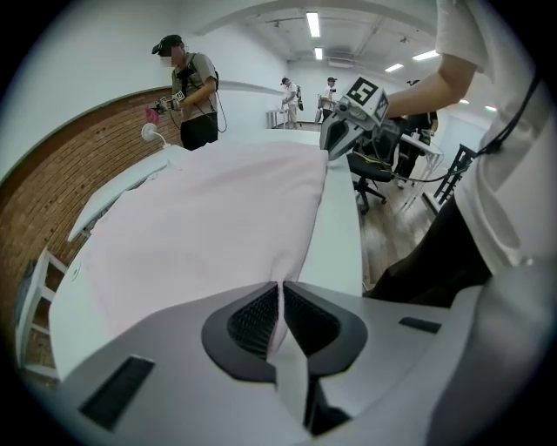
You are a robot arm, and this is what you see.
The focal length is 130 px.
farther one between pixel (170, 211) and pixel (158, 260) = Pixel (170, 211).
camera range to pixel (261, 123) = 134.0 inches.
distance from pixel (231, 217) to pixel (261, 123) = 172.0 inches.
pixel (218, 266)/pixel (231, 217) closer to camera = Pixel (218, 266).
